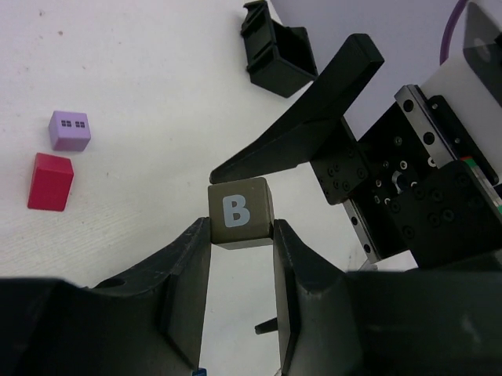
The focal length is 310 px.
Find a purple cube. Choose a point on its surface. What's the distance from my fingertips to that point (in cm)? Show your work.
Where the fingertips would meet: at (239, 240), depth ≈ 14.8 cm
Purple cube: at (68, 127), depth ≈ 29.6 cm
Forward = object depth − fingertip depth = 29.6 − 14.8 = 14.8 cm
Right of the fingertips ≈ -17.5 cm
Down from the fingertips ≈ -8.6 cm
Straight-line distance = √(forward² + right² + down²) = √(14.8² + (-17.5)² + (-8.6)²) = 24.5 cm
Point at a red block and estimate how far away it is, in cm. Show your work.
Position in the image: (52, 171)
Edge pixels: (47, 209), (56, 156)
Span in pixels = √((56 − 47)² + (209 − 156)²) = 54 px
Physical span ≈ 5.2 cm
Depth = focal length × physical span ÷ span in pixels = 310 × 5.2 ÷ 54 = 29.9 cm
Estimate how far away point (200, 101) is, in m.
0.47
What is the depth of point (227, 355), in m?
0.35
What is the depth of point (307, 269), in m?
0.08
